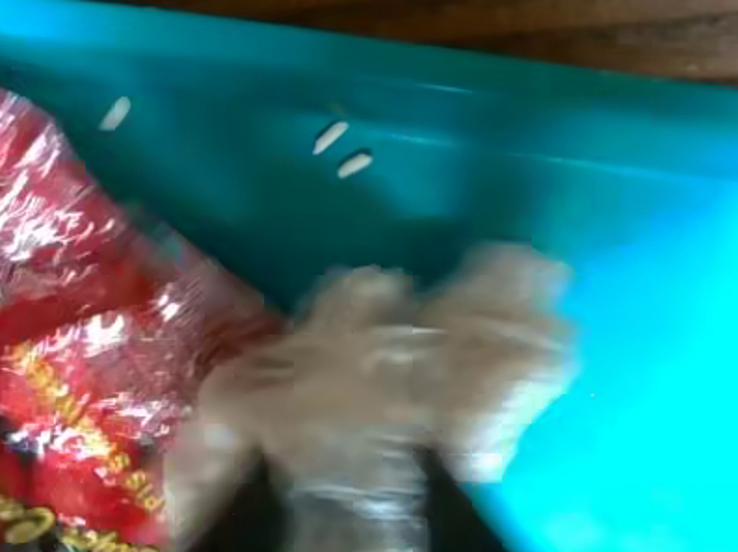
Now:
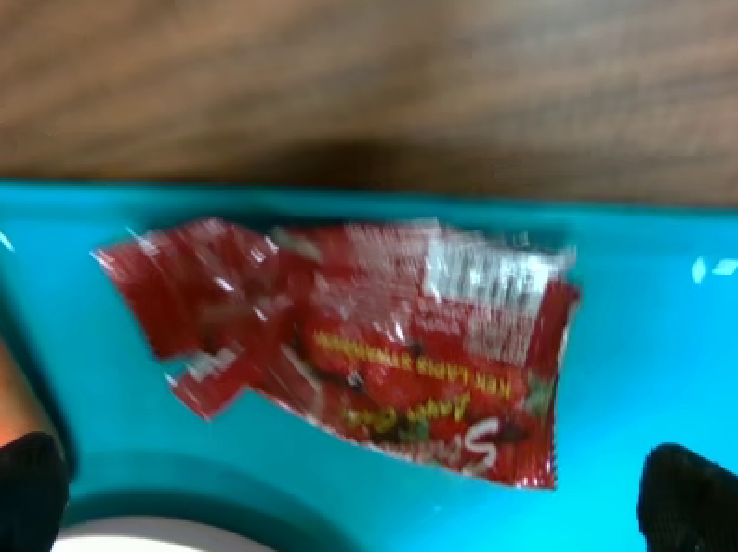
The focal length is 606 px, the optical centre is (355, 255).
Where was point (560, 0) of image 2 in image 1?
out of view
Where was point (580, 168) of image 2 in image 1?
out of view
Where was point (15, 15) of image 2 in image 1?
out of view
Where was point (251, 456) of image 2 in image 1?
hidden
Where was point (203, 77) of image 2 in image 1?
out of view
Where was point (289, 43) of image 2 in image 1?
out of view
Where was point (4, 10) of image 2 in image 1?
out of view
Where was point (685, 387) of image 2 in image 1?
out of view
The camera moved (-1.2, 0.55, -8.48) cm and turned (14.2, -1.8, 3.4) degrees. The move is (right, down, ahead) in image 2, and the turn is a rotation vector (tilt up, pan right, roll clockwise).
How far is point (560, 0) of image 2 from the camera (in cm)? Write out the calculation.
Match in image 1: out of view, so can't triangulate
Estimated depth ≈ 16.0 cm
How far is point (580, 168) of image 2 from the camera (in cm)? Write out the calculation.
Match in image 1: out of view, so can't triangulate
Estimated depth ≈ 17.1 cm
